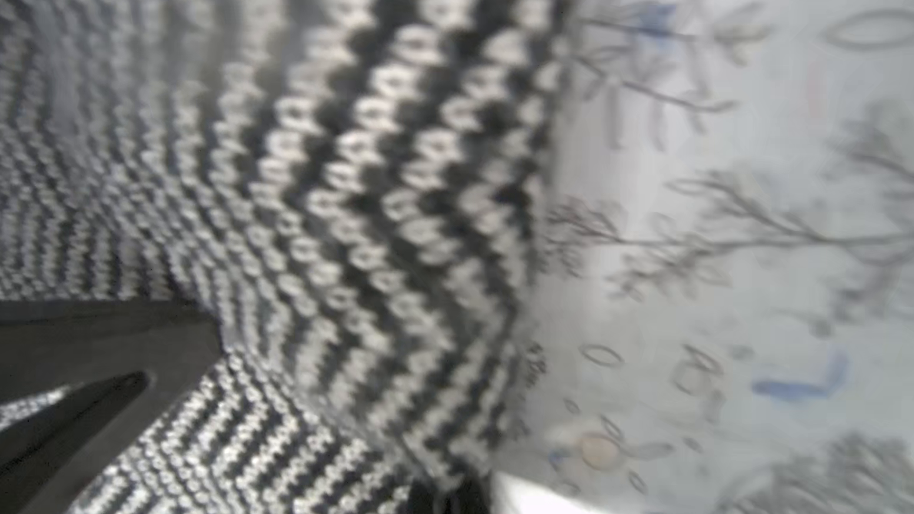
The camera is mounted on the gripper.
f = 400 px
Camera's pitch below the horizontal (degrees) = 64
